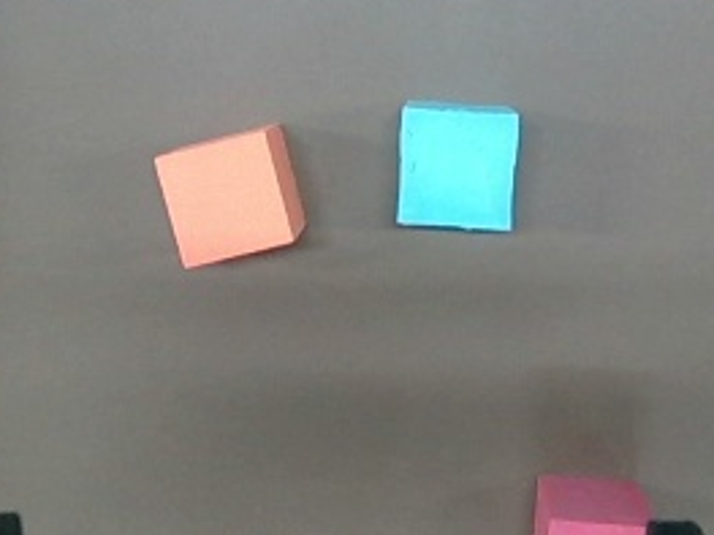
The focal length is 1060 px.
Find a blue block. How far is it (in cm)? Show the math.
Position in the image: (460, 148)
Edges: (454, 226), (460, 106)
Size in pixels = √((460 - 454)² + (226 - 106)²) = 120 px
Physical size ≈ 6.1 cm
Distance = focal length · physical size / size in pixels = 1060 · 6.1 / 120 = 53.9 cm
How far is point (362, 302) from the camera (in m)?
0.608
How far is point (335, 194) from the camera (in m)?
0.602
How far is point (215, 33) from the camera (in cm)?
59.3
